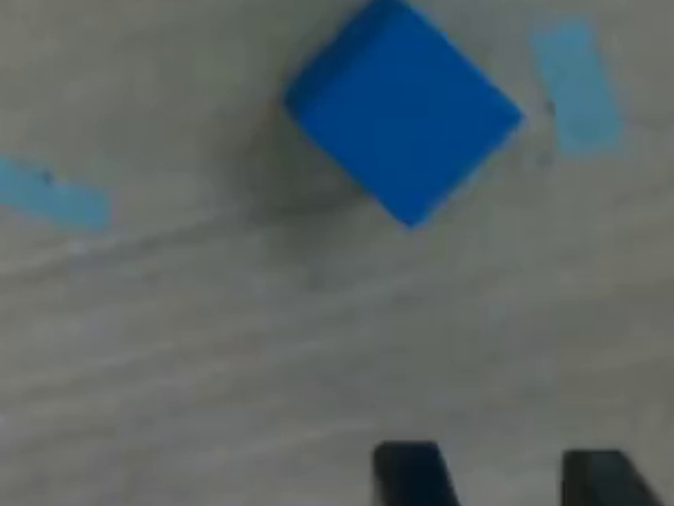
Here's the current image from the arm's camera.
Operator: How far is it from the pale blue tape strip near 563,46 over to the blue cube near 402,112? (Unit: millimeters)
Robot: ~39 millimeters
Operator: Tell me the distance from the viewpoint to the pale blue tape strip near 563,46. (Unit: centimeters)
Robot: Estimated at 23.3 centimeters.
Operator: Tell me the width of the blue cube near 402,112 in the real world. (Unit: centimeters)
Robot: Probably around 3.0 centimeters.
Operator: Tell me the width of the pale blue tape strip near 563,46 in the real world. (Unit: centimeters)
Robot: Somewhere near 1.0 centimeters.
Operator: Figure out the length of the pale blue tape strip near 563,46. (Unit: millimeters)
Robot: About 24 millimeters, I think.
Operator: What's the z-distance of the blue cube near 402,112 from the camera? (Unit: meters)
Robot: 0.210 meters.
